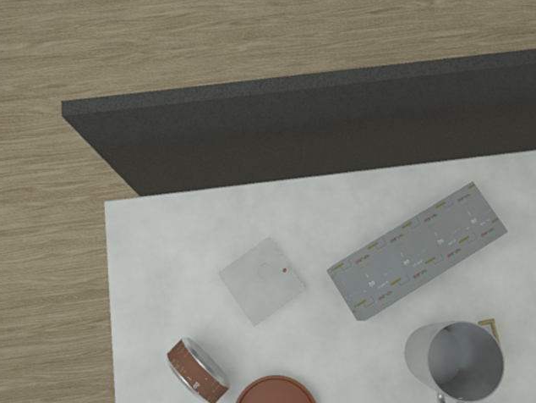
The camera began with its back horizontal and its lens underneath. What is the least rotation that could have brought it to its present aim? 13°
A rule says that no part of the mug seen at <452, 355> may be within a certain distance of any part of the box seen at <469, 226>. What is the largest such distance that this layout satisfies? 0.046 m
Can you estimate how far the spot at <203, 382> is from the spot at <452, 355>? 0.332 m
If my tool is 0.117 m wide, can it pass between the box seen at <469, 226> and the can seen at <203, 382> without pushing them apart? yes
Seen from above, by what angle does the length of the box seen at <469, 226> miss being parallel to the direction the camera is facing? 56°
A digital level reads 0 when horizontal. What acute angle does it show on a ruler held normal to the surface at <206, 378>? 71°
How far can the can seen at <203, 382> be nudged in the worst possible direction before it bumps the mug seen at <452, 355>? 0.227 m
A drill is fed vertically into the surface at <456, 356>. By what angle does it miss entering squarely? 0°
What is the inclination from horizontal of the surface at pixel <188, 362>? 19°
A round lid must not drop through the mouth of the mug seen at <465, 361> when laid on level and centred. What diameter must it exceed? 0.085 m
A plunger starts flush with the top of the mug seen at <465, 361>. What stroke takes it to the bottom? 0.109 m
